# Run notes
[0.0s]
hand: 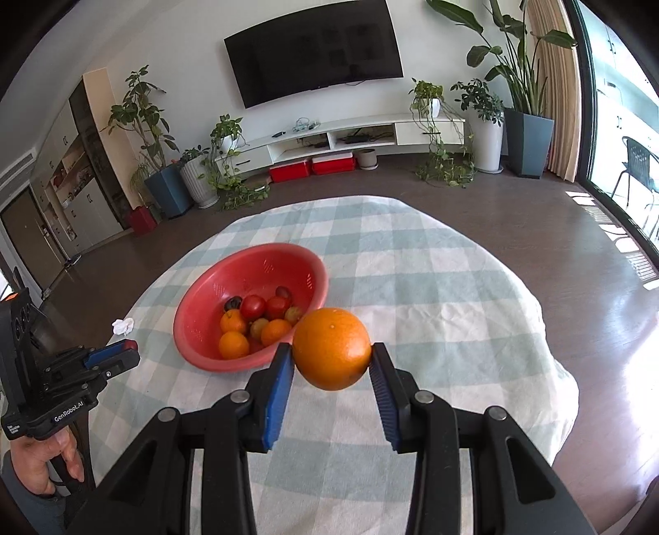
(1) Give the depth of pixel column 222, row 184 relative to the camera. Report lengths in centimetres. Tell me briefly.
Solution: I'd say 197.8 centimetres.
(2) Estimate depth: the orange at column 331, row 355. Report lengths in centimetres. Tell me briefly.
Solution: Around 10.6 centimetres.
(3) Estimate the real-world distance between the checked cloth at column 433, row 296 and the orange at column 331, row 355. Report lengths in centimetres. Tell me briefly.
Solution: 22.2 centimetres
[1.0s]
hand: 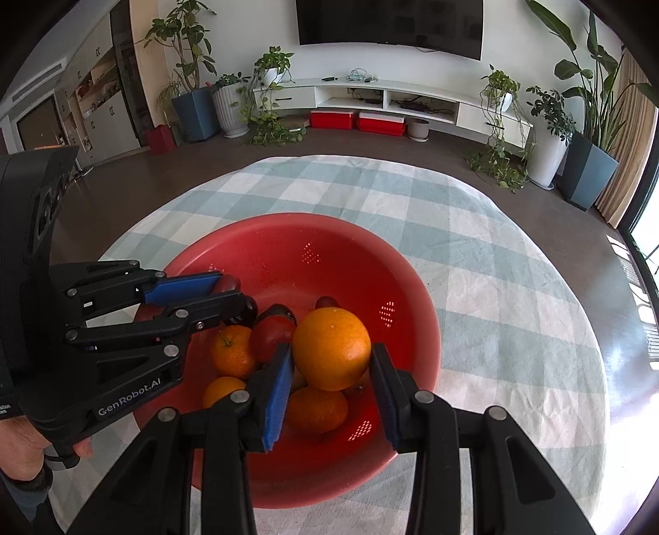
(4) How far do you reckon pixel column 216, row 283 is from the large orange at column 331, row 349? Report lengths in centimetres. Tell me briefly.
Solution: It comes to 10.0 centimetres.
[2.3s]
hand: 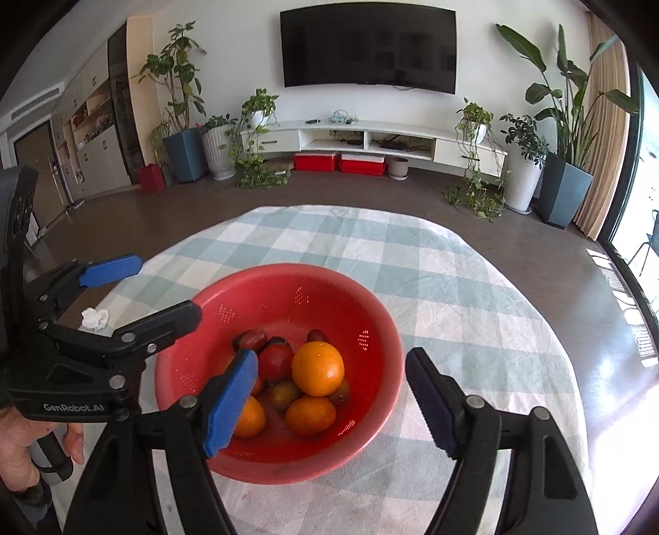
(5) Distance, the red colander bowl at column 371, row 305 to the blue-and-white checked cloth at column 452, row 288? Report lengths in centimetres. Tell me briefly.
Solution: Roughly 14.9 centimetres.
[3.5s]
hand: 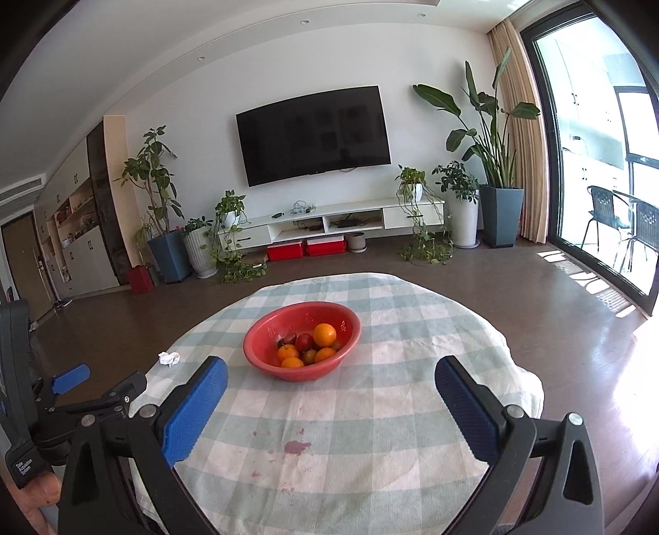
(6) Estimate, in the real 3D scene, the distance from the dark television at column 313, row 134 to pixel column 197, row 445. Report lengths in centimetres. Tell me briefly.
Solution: Around 234.5 centimetres.
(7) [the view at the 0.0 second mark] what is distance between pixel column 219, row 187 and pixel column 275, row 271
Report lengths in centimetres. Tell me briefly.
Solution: I'd say 206.2 centimetres.
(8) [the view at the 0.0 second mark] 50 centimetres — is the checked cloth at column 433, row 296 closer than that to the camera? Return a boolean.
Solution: True
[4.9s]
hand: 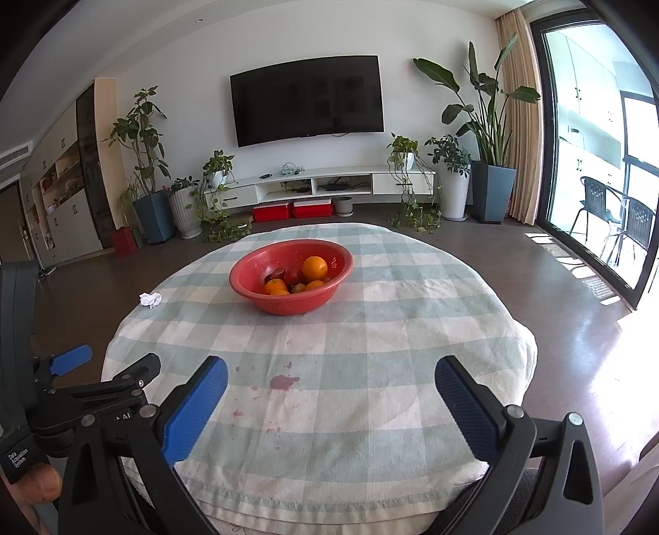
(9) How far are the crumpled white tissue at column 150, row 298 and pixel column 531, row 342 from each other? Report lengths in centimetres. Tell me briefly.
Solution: They're about 67.9 centimetres apart.
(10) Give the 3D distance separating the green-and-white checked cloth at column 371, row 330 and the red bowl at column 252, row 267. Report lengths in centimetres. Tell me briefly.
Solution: Estimated: 23.6 centimetres.
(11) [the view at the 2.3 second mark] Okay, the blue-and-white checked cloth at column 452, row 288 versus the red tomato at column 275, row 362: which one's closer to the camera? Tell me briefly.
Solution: Looks like the red tomato.
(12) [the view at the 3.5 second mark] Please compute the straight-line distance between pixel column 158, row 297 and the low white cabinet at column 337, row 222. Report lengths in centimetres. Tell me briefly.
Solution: 196.1 centimetres or so.
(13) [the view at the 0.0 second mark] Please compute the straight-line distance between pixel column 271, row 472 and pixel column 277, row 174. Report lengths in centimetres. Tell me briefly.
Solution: My estimate is 222.7 centimetres.
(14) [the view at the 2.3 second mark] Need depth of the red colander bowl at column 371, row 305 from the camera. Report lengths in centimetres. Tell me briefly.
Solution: 21.0 centimetres.
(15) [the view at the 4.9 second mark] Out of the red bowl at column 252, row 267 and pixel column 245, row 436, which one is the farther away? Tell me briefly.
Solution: That's the red bowl at column 252, row 267.
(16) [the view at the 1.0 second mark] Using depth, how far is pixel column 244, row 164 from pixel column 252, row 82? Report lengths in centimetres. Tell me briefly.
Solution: roughly 86.6 centimetres
